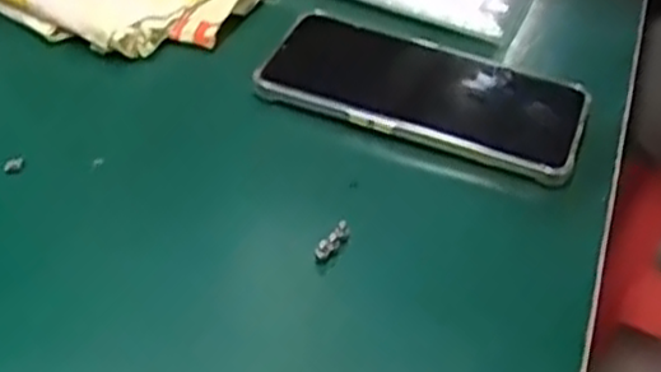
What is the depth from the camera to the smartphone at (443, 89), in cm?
45.9
